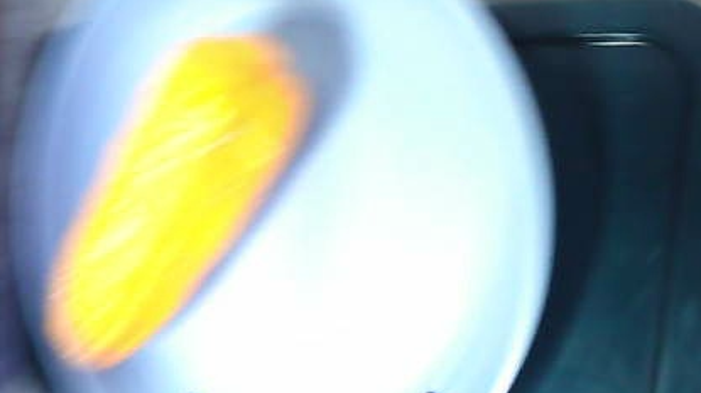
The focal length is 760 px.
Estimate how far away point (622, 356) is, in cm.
20.0
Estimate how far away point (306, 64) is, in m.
0.241
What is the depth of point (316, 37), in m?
0.237
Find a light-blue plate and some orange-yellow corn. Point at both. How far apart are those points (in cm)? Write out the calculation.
Light-blue plate: at (384, 285), depth ≈ 23.4 cm
Orange-yellow corn: at (184, 179), depth ≈ 22.3 cm
Difference in the image plane ≈ 6.8 cm
Depth difference = 23.4 − 22.3 = 1.1 cm
Straight-line distance = √(difference in the image plane² + depth difference²) = √(6.8² + 1.1²) = 6.9 cm
